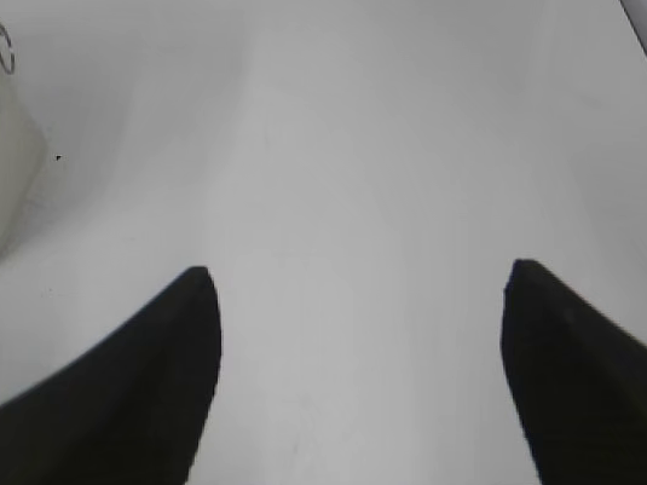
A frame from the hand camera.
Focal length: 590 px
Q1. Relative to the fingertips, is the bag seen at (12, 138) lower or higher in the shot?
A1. higher

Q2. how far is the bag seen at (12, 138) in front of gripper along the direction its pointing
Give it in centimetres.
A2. 25.9 cm

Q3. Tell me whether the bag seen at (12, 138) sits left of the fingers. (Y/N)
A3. Y

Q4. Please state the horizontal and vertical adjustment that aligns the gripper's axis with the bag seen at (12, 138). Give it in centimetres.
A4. left by 21.5 cm, then down by 5.3 cm

